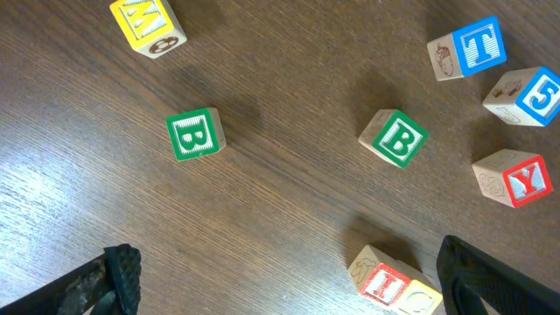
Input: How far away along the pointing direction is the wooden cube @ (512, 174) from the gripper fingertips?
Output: Around 10.4 centimeters forward.
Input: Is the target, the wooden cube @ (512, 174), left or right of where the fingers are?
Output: Right, I think.
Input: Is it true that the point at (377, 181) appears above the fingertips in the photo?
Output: Yes.
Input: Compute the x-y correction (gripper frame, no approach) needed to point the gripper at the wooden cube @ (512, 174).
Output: It's 16.5 centimeters right and 2.6 centimeters down.
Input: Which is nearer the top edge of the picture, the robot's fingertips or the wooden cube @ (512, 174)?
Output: The wooden cube @ (512, 174) is nearer the top of the picture than the robot's fingertips.
